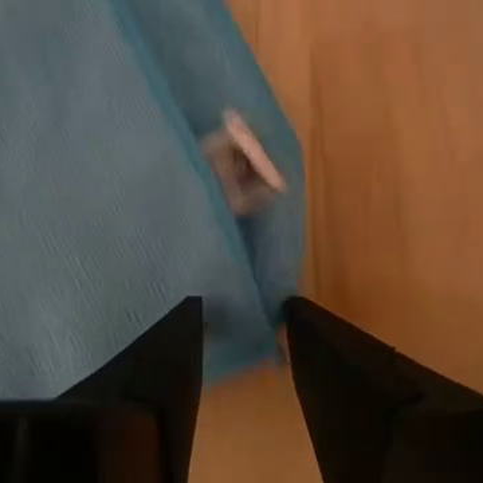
The distance separating the small white tag at (243, 153) from the fingertips is 43mm.
